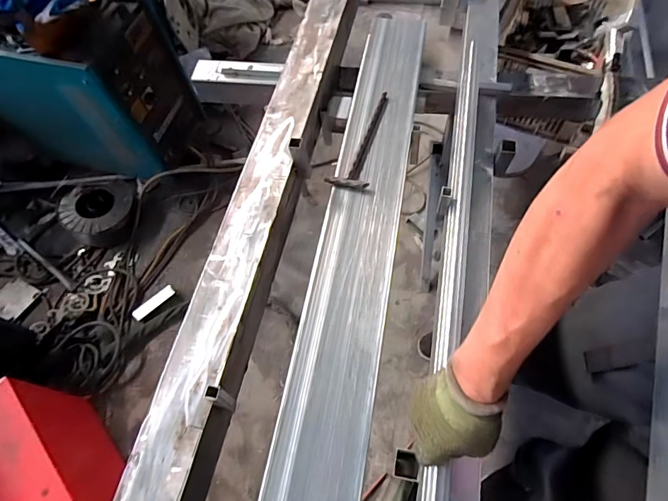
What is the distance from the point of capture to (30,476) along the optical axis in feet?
3.111

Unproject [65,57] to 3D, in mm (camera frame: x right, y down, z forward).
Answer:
(-722, -521, 1183)

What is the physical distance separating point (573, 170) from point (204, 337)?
1.894 feet

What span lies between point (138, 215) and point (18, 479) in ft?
3.164

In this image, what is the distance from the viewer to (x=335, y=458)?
620 millimetres

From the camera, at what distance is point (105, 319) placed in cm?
146.8

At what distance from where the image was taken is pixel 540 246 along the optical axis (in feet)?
1.203

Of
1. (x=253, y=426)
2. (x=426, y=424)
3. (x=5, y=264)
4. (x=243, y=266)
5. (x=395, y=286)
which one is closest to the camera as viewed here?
(x=426, y=424)

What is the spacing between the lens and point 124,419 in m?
1.375

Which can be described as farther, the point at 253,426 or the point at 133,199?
the point at 133,199

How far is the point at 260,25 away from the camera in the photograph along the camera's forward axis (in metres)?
2.121

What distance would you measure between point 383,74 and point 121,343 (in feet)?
3.883

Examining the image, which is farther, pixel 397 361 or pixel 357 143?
pixel 397 361

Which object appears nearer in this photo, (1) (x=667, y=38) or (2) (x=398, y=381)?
(2) (x=398, y=381)

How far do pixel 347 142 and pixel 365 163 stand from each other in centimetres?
7.3

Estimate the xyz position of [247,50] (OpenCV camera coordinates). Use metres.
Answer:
(-0.430, -1.002, 2.139)

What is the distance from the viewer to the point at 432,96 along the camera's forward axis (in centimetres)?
105.5

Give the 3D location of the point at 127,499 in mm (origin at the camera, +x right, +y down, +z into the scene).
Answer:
(-283, 343, 591)

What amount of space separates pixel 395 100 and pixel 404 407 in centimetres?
91.5

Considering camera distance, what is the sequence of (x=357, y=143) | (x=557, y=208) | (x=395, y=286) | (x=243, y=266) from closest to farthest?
(x=557, y=208)
(x=243, y=266)
(x=357, y=143)
(x=395, y=286)

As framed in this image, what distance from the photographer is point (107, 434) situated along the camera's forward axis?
4.624 ft

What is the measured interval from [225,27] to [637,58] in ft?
5.877

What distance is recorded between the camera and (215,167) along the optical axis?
1.686m
